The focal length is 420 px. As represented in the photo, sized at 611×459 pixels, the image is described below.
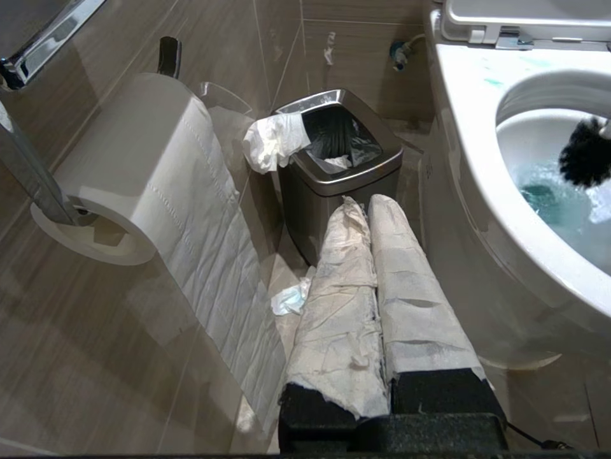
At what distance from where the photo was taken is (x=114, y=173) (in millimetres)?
217

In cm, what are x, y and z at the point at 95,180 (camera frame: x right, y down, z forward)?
(-10.6, -2.4, 21.3)

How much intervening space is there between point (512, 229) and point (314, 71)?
0.830m

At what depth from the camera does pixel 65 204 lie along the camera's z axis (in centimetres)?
20.8

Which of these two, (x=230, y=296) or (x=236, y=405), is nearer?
(x=230, y=296)

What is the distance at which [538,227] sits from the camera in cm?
42.3

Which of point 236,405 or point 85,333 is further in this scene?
point 236,405

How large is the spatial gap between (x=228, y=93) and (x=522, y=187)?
0.499 m

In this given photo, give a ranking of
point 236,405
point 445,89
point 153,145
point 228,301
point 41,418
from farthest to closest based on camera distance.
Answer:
point 236,405
point 445,89
point 228,301
point 41,418
point 153,145

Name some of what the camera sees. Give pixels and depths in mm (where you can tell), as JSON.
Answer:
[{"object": "toilet brush", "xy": [596, 153]}, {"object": "toilet paper roll", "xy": [135, 160], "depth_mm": 225}]

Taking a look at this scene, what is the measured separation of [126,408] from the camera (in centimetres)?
38.8

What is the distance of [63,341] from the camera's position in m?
0.300

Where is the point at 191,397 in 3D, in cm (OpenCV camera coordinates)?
(-14.5, 21.3, 53.2)

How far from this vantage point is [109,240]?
0.763 ft

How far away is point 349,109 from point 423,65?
41.0 centimetres

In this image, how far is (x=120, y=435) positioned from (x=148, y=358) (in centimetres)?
7.0

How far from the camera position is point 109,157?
22.1 centimetres

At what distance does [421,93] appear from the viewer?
1109mm
